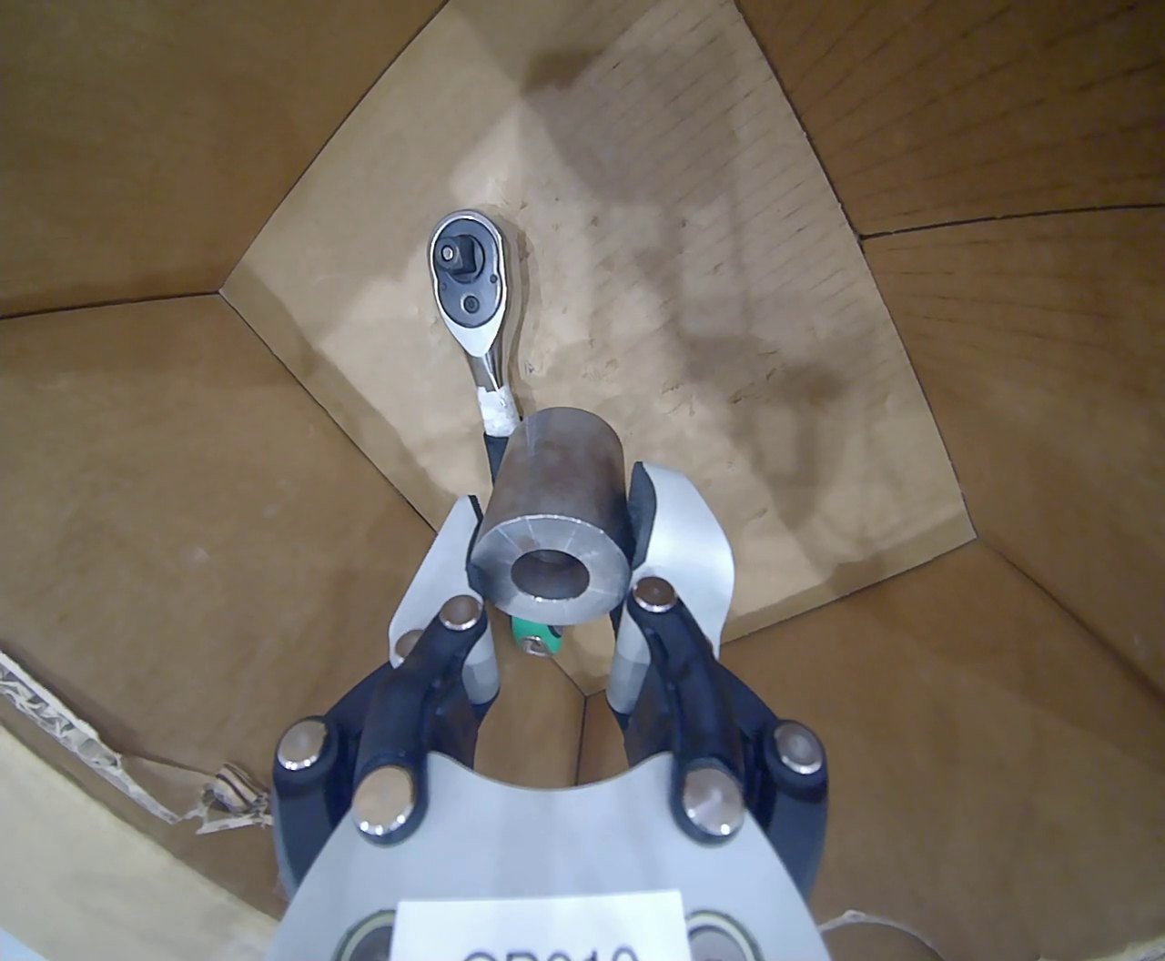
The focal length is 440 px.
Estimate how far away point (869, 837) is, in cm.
12.9
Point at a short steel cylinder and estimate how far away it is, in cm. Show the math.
Location: (559, 456)
Opposite edges: (533, 621), (596, 416)
Size in pixels = √((596 − 533)² + (621 − 416)²) = 214 px
Real size ≈ 5.8 cm
Distance from the camera = focal length × real size / size in pixels = 440 × 5.8 / 214 = 11.9 cm
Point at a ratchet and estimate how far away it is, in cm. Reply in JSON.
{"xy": [468, 281], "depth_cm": 15.4}
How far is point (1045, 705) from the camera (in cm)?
12.4
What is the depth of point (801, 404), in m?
0.177
